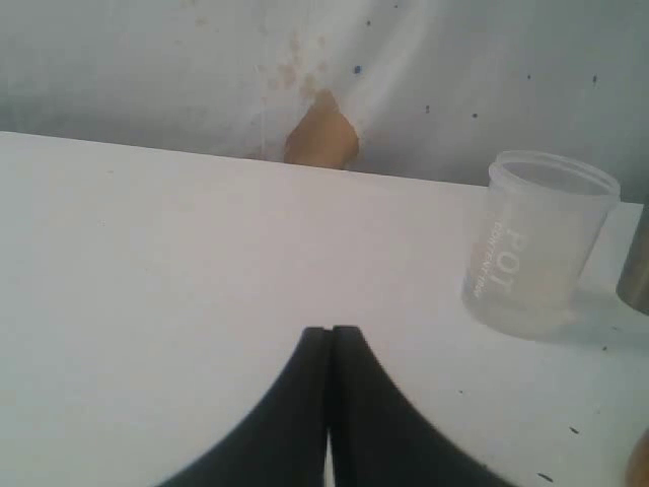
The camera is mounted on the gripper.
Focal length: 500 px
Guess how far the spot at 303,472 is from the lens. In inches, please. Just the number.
2.4

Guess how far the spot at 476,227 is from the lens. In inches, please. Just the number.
24.6

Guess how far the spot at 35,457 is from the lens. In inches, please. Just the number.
11.4

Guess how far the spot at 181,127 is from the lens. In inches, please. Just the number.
30.4

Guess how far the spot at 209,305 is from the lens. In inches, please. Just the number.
16.8

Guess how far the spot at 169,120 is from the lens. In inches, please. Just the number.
30.2

